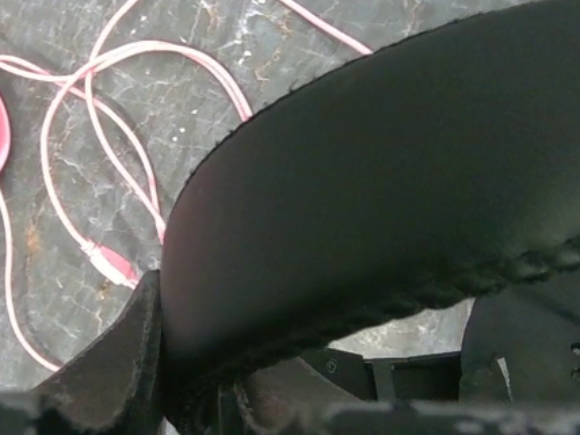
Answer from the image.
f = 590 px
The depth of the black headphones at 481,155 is 0.06 m.
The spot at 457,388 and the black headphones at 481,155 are 0.14 m apart.
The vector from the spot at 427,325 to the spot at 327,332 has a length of 0.27 m.
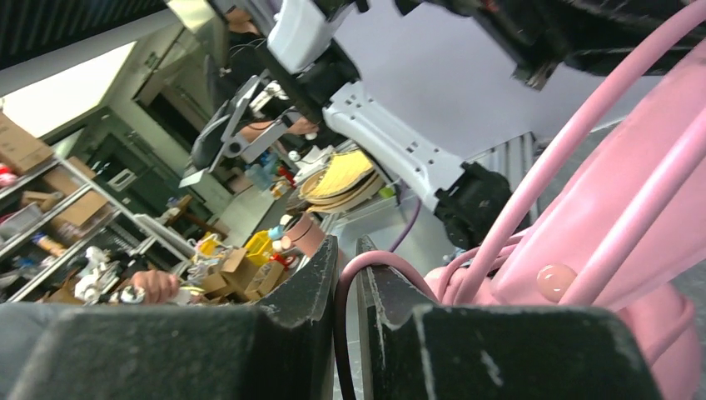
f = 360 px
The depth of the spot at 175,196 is 4.88 m.
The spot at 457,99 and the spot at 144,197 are 4.88 m apart.
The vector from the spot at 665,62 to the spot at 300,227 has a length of 0.65 m.
